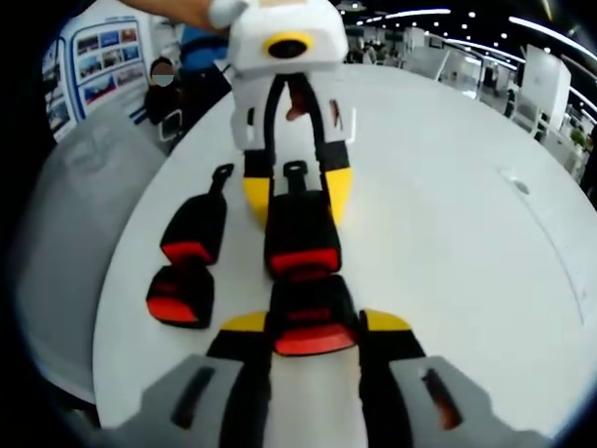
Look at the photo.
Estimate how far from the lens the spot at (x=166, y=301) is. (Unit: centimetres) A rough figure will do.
11 centimetres
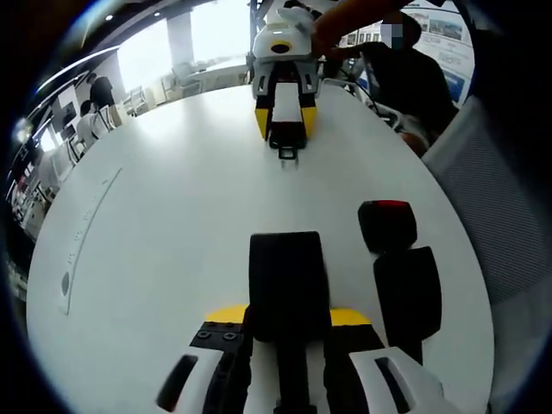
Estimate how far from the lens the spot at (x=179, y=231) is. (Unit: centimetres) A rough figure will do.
16 centimetres
